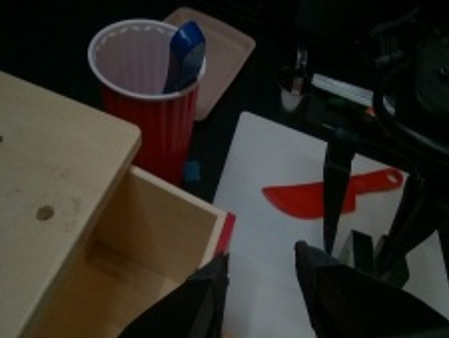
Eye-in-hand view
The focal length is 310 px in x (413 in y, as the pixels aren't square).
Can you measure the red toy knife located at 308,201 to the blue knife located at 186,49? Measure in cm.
19.9 cm
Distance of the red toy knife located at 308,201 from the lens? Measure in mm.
358 mm
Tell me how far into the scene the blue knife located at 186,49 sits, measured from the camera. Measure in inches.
8.1 in
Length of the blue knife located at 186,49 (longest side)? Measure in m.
0.048 m
